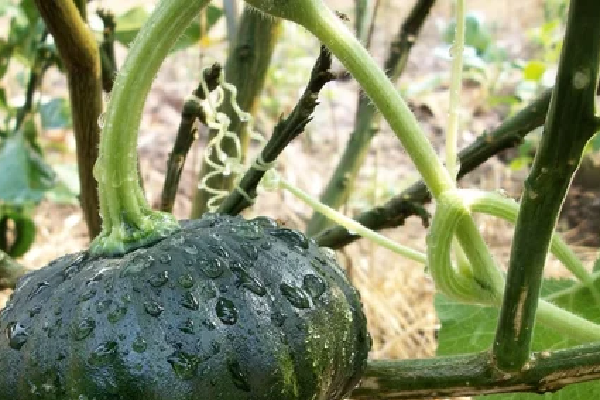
How far off is the dark green pumpkin seen at (168, 361) from whoever took this picture, in cm? Answer: 49.3
distance from camera to the plant stalk seen at (247, 92), in cm? Answer: 73.8
Can you tell how far the vine branch seen at (499, 144) is from the camera, in cm? Answer: 66.3
I'm trying to tell which is farther from the camera, the brown twig seen at (281, 136) or point (204, 378). Answer: brown twig seen at (281, 136)
what depth is point (254, 262) at
Report lengths in cm. Answer: 51.8
Point (189, 239) is how far from the camera, in cm? Answer: 52.4
